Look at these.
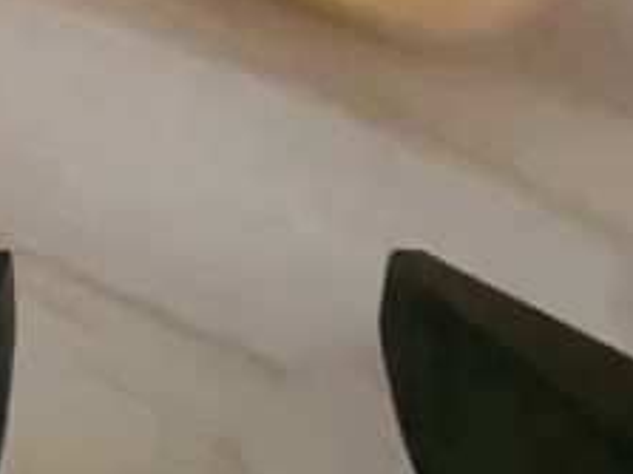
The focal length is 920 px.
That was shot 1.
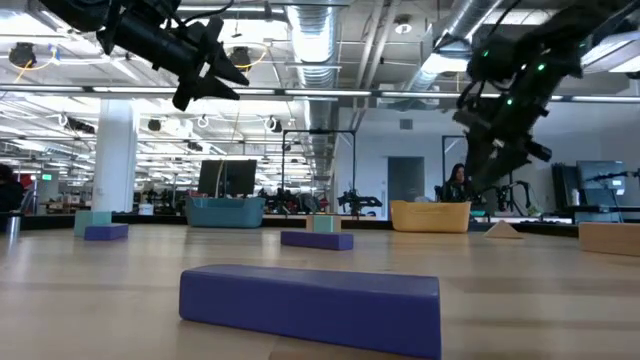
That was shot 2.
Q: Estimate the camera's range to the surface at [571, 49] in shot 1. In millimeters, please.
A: about 217 mm
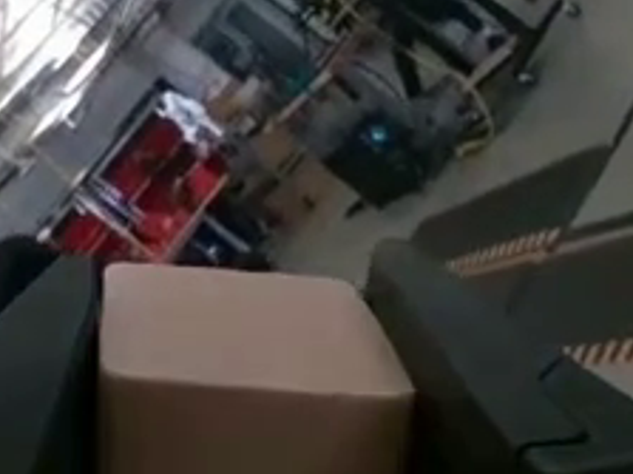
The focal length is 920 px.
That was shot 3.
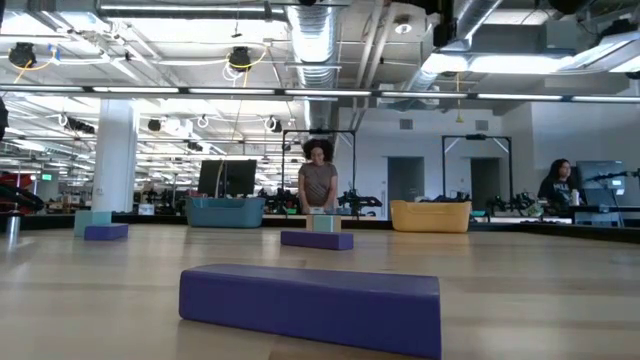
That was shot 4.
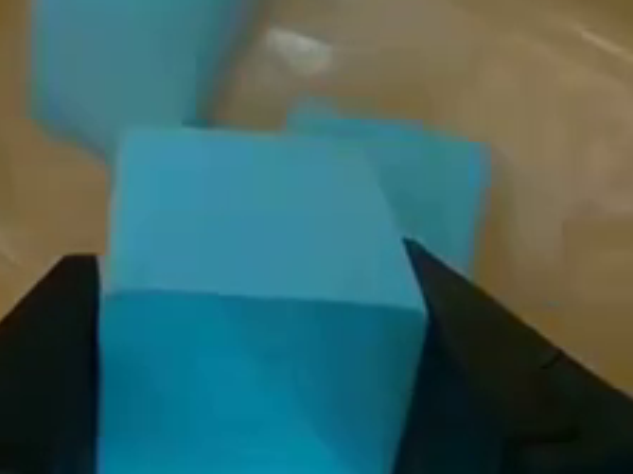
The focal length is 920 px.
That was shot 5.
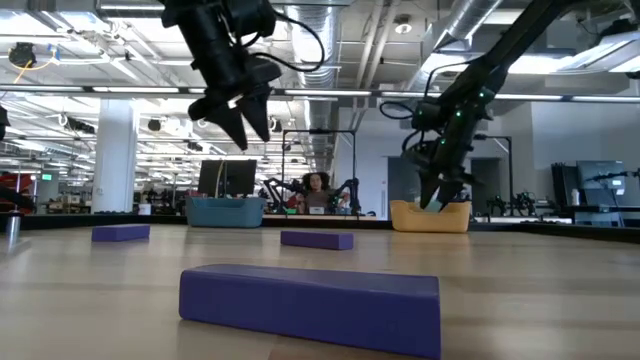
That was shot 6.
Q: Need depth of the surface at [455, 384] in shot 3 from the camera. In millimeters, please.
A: about 77 mm
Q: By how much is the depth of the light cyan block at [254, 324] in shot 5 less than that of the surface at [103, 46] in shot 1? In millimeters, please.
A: 136 mm
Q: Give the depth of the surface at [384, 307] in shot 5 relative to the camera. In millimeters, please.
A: about 83 mm
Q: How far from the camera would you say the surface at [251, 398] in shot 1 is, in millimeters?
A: about 205 mm
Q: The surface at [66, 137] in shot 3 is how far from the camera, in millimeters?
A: about 4830 mm
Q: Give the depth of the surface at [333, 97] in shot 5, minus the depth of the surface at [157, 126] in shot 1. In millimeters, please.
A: -64 mm
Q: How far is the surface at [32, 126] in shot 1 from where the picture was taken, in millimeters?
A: about 214 mm
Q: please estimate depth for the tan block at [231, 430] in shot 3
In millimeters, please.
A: about 80 mm
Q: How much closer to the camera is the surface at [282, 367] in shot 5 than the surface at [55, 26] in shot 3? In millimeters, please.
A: 4376 mm
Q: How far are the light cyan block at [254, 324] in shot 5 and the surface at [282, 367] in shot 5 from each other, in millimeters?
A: about 5 mm
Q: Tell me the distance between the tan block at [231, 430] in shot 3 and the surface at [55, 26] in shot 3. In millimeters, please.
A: about 4696 mm
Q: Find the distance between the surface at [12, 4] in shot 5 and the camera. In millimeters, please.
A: about 152 mm
